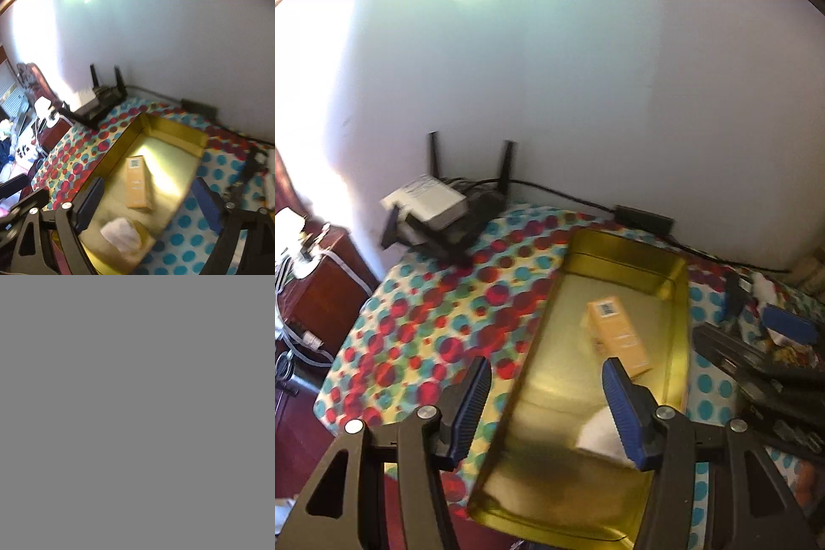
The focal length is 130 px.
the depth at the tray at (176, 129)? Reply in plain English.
The depth is 10.0 inches.
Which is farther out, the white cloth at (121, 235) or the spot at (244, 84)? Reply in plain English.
It would be the spot at (244, 84).
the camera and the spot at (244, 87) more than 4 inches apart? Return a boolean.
true
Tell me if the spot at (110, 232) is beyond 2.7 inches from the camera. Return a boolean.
true
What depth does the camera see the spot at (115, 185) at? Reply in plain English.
Depth: 9.7 inches.
